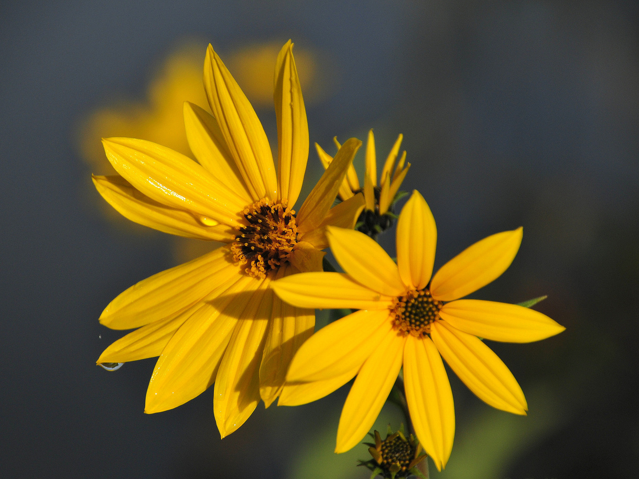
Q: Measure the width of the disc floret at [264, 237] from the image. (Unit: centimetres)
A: 1.6
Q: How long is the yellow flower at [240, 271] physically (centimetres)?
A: 7.7
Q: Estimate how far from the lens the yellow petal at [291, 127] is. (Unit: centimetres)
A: 10.5
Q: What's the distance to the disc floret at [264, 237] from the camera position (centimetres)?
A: 11.3
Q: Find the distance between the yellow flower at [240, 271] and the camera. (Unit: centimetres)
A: 11.7
